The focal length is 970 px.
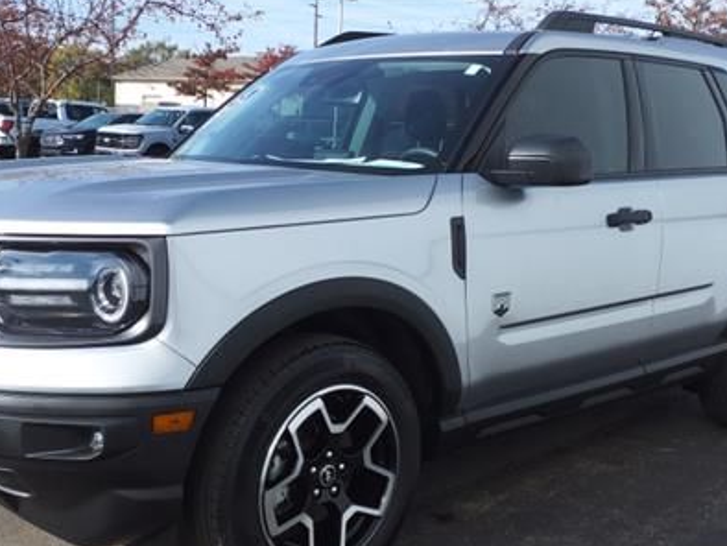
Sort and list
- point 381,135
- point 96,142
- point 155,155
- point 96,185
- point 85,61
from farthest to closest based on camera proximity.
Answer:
point 96,142 → point 85,61 → point 155,155 → point 381,135 → point 96,185

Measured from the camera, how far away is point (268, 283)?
2.72m

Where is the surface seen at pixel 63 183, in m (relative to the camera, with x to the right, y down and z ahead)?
(-0.89, -0.27, 2.87)

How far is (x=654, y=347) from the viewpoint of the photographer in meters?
4.14

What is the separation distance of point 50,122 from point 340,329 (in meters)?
23.6

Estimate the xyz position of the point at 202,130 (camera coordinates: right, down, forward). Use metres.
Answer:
(-0.72, -0.64, 4.31)

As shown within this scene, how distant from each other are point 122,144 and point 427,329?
19375 mm

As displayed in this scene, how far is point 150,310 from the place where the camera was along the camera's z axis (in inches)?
98.2

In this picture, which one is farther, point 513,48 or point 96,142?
point 96,142

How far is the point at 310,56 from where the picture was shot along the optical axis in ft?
14.3

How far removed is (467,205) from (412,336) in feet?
1.56

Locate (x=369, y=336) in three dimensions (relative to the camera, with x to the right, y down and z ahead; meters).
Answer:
(0.02, 0.21, 3.23)

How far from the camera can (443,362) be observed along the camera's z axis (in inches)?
127

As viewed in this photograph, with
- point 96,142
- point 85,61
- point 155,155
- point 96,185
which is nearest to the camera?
point 96,185

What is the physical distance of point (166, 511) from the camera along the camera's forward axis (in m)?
2.62

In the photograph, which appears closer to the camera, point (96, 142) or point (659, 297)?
point (659, 297)

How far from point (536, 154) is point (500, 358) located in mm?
734

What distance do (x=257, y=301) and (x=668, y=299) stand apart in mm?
2199

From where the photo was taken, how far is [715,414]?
4.94 meters

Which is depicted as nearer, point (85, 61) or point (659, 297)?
point (659, 297)

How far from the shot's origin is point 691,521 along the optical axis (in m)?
3.82

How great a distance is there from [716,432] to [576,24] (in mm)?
2299

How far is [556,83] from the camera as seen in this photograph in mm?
3732
